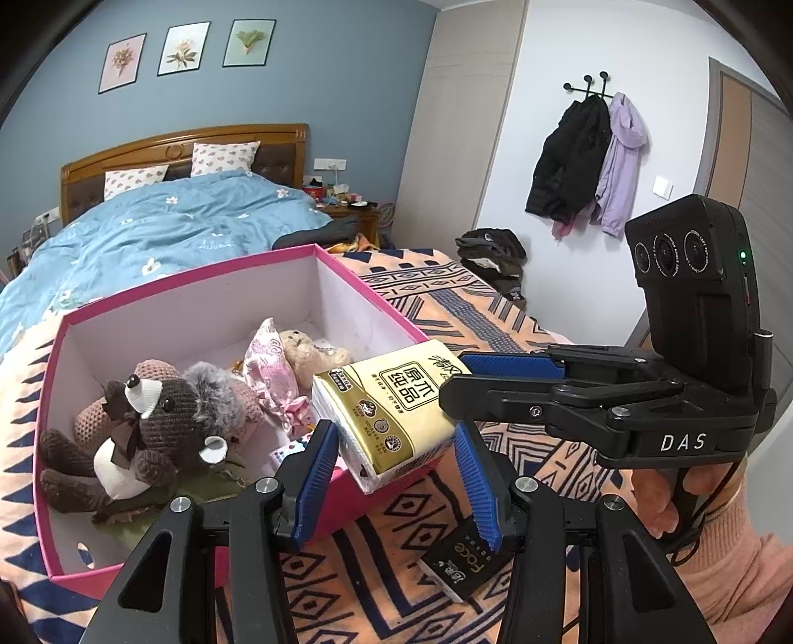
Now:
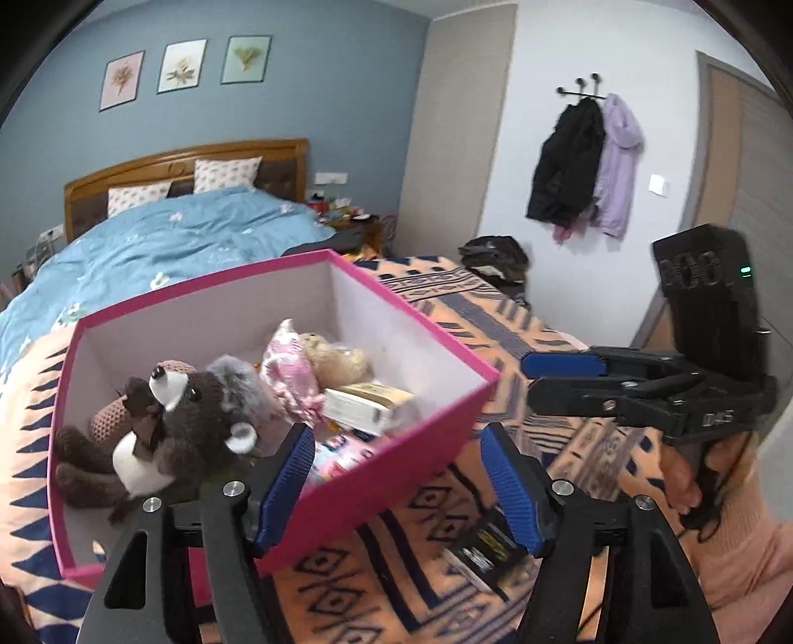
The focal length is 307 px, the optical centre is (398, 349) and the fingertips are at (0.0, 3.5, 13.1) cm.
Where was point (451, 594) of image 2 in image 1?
[424, 603]
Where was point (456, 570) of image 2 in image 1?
[429, 580]
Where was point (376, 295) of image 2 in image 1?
[360, 294]
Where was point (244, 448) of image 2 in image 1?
[215, 459]
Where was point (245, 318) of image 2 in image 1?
[230, 313]
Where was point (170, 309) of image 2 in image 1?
[155, 303]
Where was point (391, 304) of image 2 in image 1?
[374, 304]
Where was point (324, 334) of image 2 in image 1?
[308, 330]
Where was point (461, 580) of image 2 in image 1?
[435, 590]
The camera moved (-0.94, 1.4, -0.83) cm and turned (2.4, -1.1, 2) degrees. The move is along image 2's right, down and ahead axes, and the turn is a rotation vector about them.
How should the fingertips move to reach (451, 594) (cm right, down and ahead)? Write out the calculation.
Match in image 1: (424, 603)
Lens distortion: too large to triangulate
Depth by eye ≈ 16.4 cm
Right of the camera ≈ 3.7 cm
Down from the camera ≈ 17.4 cm
Offset = (right, down, depth) - fingertips = (3.7, 17.4, 16.4) - (0.0, 3.5, 13.1) = (3.7, 13.9, 3.3) cm
Is that point where the fingertips would close? no
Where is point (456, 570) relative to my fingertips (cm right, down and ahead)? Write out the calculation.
Match in image 1: (429, 580)
Lens distortion: too large to triangulate
Depth by eye ≈ 18.0 cm
Right of the camera ≈ 4.2 cm
Down from the camera ≈ 16.3 cm
Offset = (right, down, depth) - fingertips = (4.2, 16.3, 18.0) - (0.0, 3.5, 13.1) = (4.2, 12.8, 4.9) cm
Is that point where the fingertips would close? no
